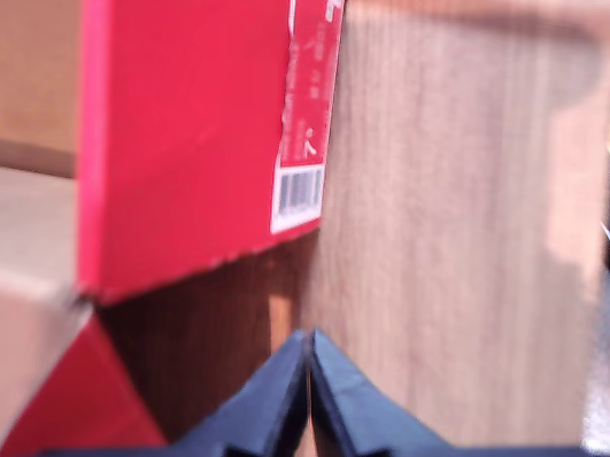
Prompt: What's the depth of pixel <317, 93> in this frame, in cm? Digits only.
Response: 17.8

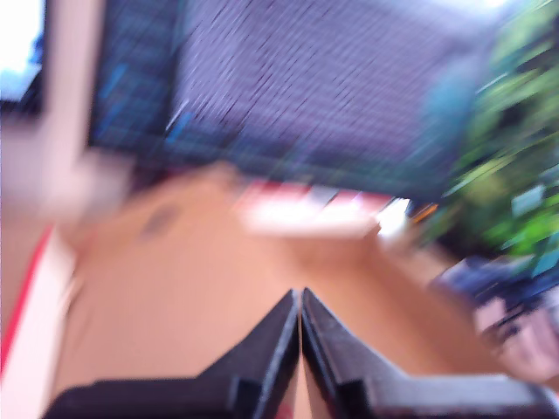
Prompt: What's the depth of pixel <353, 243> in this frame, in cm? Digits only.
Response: 57.9

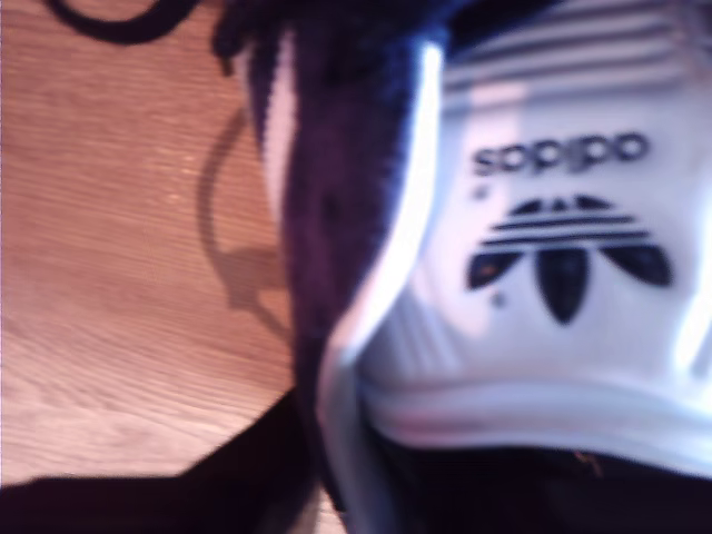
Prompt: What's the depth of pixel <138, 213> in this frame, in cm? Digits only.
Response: 14.3

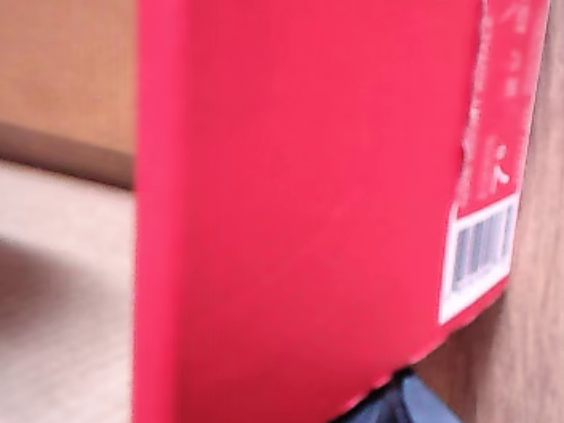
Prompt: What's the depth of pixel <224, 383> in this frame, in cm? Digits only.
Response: 8.0

